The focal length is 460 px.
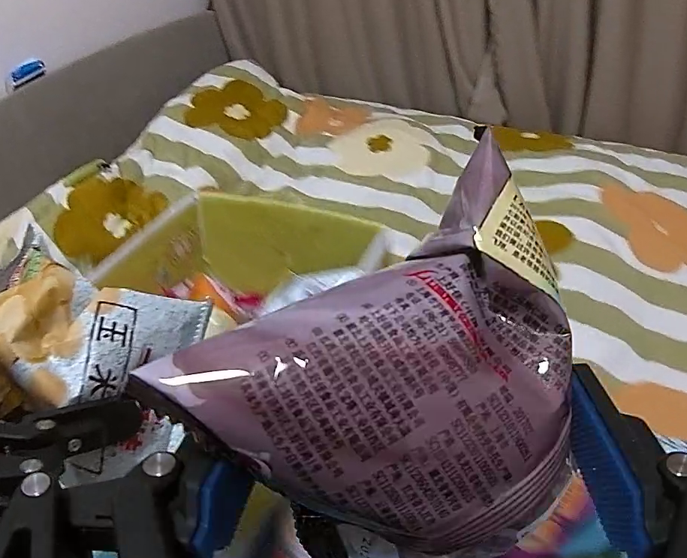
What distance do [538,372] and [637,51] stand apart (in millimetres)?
1341

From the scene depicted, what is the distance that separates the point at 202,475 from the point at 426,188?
1.001 m

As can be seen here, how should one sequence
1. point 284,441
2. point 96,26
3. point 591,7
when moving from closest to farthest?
point 284,441 < point 591,7 < point 96,26

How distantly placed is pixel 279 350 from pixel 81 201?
1.069 meters

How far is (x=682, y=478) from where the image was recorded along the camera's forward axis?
0.193 feet

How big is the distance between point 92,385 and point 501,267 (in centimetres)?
15.6

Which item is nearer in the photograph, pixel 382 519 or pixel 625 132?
pixel 382 519

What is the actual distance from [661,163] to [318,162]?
90.5cm

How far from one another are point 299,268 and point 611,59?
3.678 ft

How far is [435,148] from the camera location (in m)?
1.121

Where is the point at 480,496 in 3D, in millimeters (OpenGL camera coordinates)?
(28, -48, -89)

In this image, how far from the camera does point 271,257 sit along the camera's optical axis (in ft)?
1.647

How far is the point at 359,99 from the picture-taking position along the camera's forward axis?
1.560 m

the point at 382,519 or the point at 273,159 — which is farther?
the point at 273,159

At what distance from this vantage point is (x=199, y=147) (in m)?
1.136

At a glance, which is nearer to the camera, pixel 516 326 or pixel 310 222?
pixel 516 326

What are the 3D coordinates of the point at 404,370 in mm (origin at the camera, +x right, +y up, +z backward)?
(11, -18, -87)

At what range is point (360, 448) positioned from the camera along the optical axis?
0.270 ft

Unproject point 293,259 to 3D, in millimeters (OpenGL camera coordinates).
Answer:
(-53, 20, -489)

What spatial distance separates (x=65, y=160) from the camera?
1.114 metres

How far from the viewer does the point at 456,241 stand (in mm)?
106

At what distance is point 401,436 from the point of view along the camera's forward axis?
0.275 ft

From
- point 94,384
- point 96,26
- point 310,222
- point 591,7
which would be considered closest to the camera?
point 94,384
